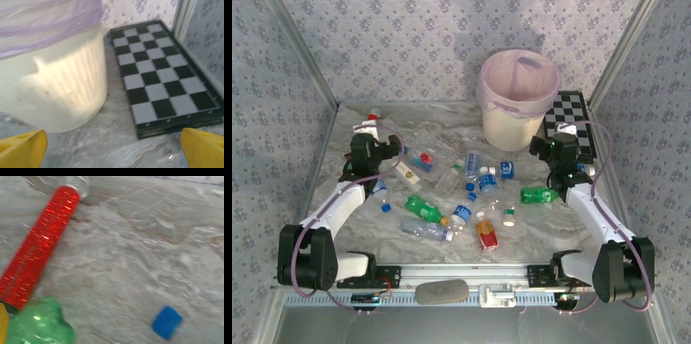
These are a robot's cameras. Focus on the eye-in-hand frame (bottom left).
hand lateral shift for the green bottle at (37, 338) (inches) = left 3
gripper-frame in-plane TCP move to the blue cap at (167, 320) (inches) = right 2, down 5
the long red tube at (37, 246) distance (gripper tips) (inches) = 9
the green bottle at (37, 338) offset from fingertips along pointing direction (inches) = 3
